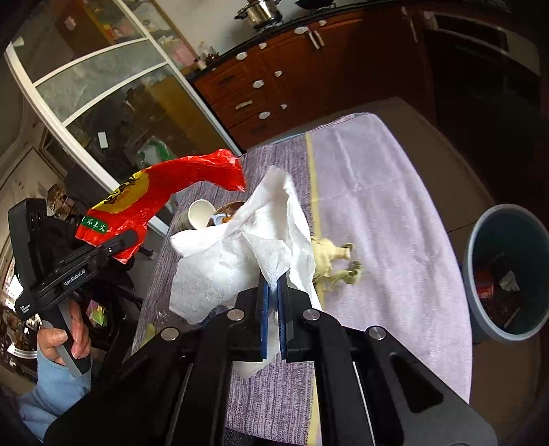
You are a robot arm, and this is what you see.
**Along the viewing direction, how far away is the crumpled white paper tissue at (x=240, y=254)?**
approximately 0.127 m

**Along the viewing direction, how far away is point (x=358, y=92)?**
approximately 1.137 m

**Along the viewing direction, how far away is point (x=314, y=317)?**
approximately 0.078 m

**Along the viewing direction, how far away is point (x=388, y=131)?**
approximately 0.365 m

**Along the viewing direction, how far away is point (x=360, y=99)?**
approximately 1.176 m

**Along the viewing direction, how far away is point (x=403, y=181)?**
approximately 0.284 m

